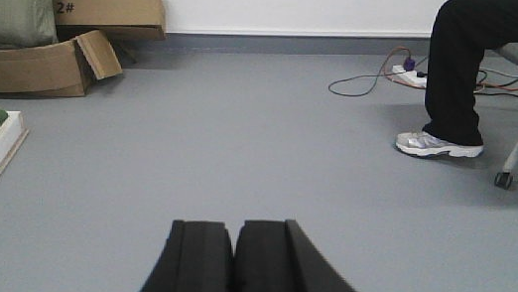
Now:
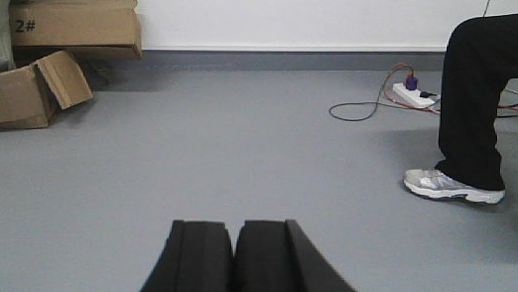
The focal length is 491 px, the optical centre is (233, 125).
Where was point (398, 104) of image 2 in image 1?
[396, 83]
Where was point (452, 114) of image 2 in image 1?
[437, 81]
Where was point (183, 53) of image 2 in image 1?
[202, 36]
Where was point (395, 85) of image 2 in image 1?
[394, 67]
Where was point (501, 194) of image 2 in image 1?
[479, 148]
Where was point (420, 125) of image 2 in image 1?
[414, 100]
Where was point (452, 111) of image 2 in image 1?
[437, 79]
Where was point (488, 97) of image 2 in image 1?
[470, 67]
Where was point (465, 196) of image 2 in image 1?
[448, 152]
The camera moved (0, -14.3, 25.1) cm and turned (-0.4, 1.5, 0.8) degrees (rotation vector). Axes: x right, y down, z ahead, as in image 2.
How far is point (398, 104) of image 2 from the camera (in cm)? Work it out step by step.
In image 1: (396, 83)
Lens distortion: small
Corrected for the turn = (396, 83) rotated by (0.4, -1.5, -0.8) degrees = (381, 78)
Shift in y = 78 - 104 = -26 px
Pixels from centre = 78 - 125 = -47 px
Depth = (focal length * move down - pixels from centre * move ahead) / shift = (491 * (-14.3) - (-47) * 25.1) / (-26) = (-7021.3 - (-1179.7)) / (-26) = -5841.6 / (-26) = 224.7 cm
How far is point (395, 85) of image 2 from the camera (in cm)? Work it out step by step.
In image 1: (394, 67)
Lens distortion: small
Corrected for the turn = (394, 67) rotated by (0.4, -1.5, -0.8) degrees = (379, 62)
Shift in y = 62 - 85 = -23 px
Pixels from centre = 62 - 125 = -63 px
Depth = (focal length * move down - pixels from centre * move ahead) / shift = (491 * (-14.3) - (-63) * 25.1) / (-23) = (-7021.3 - (-1581.3)) / (-23) = -5440 / (-23) = 236.5 cm
